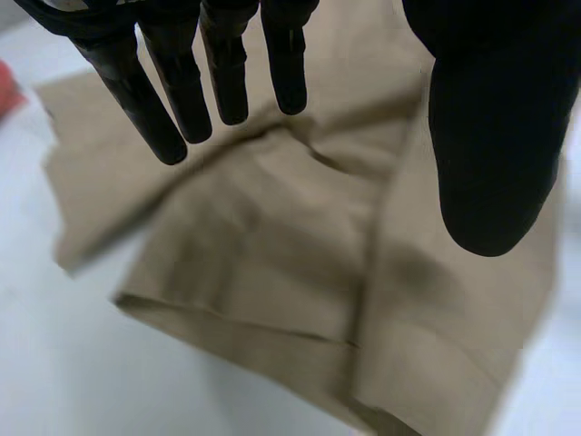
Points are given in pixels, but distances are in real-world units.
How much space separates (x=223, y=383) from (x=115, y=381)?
0.062 m

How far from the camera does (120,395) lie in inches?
7.54

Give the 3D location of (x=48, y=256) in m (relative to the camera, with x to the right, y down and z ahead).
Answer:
(-0.173, 0.025, 0.252)

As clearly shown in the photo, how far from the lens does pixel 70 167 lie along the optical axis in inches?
12.32

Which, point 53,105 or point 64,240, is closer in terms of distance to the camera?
point 64,240

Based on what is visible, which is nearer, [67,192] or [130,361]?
[130,361]

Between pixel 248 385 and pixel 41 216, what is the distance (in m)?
0.217

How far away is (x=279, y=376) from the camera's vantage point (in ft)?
0.614

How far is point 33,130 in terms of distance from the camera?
365 millimetres

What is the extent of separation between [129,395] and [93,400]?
0.020 meters

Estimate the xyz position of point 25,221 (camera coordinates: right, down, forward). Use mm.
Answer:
(-209, 0, 278)

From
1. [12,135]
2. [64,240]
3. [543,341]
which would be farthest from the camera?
[12,135]

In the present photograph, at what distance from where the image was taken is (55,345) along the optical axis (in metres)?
0.211

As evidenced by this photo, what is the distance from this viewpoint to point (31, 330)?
21.8 centimetres

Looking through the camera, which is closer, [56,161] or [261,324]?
[261,324]

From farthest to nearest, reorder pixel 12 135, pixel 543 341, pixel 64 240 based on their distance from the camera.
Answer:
pixel 12 135, pixel 64 240, pixel 543 341

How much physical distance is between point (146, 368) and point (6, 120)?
352 mm

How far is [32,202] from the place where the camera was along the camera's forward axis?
292 mm

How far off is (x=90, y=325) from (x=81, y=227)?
0.083 meters

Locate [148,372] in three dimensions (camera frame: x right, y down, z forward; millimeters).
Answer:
(-79, 84, 197)

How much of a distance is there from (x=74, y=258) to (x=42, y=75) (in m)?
0.335

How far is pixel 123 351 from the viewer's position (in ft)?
0.674

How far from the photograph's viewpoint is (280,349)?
19.5cm
